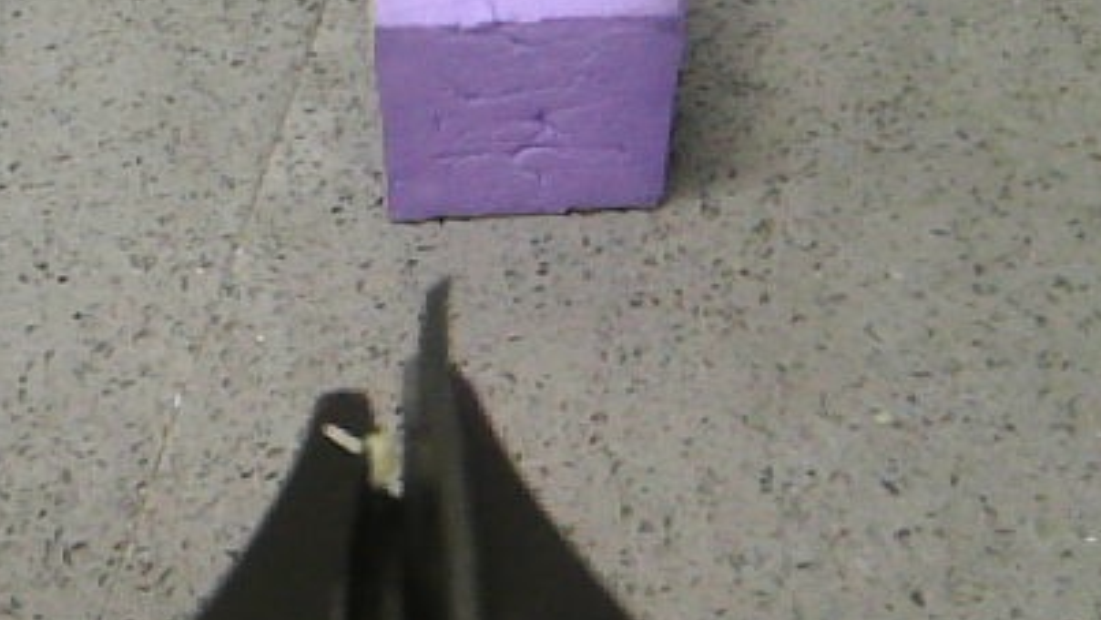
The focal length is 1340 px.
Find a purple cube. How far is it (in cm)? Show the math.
Pixel: (531, 9)
Opposite edges: (374, 25), (682, 14)
Size in pixels = √((682 − 374)² + (25 − 14)²) = 308 px
Physical size ≈ 5.6 cm
Distance from the camera = focal length × physical size / size in pixels = 1340 × 5.6 / 308 = 24.4 cm
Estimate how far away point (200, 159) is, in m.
0.307
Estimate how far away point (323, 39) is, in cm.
33.0
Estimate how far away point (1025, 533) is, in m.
0.236
